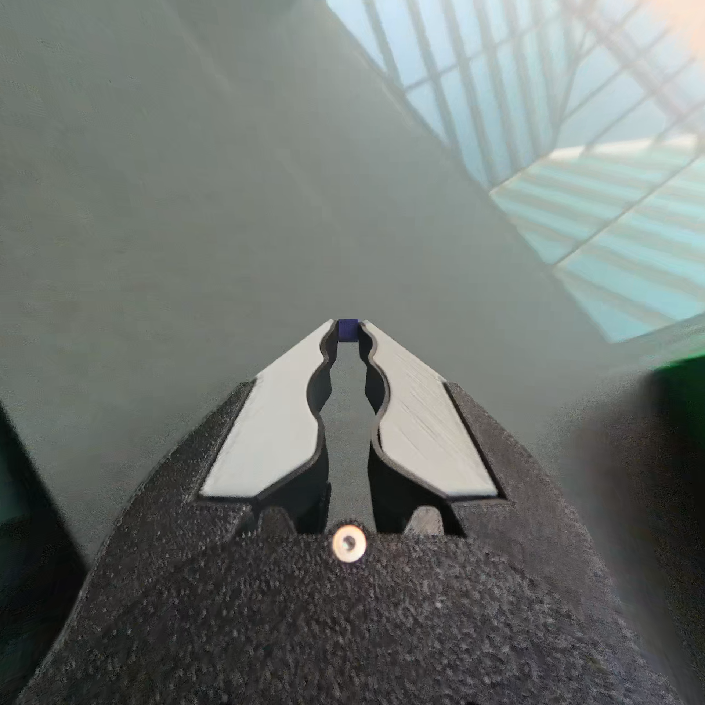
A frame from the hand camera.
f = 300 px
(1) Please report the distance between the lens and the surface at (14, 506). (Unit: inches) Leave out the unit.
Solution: 6.1
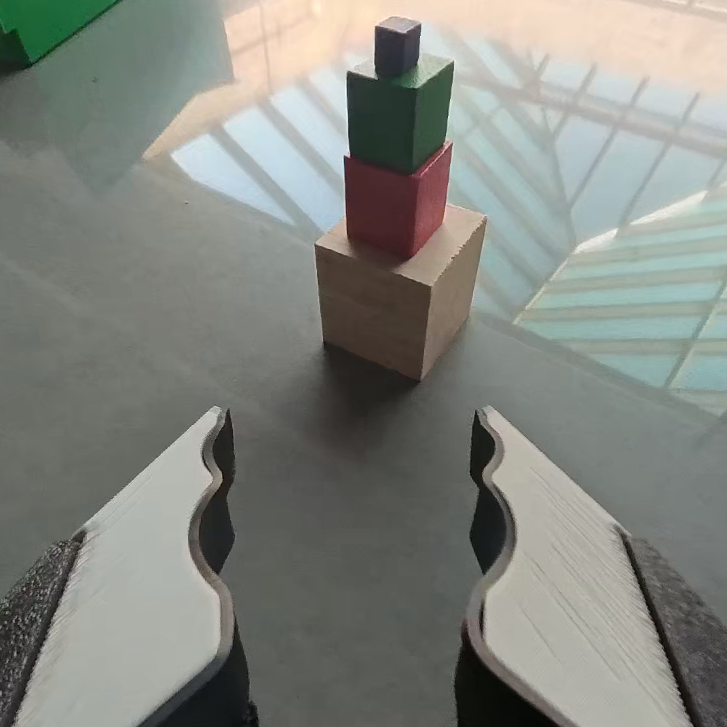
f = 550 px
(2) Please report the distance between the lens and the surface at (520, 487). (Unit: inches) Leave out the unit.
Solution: 3.9
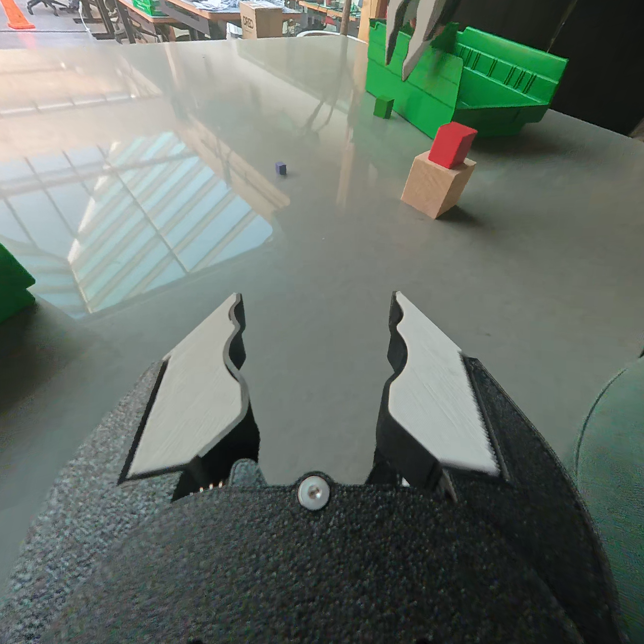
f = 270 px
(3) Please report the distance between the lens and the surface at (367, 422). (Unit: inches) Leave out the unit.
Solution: 6.9
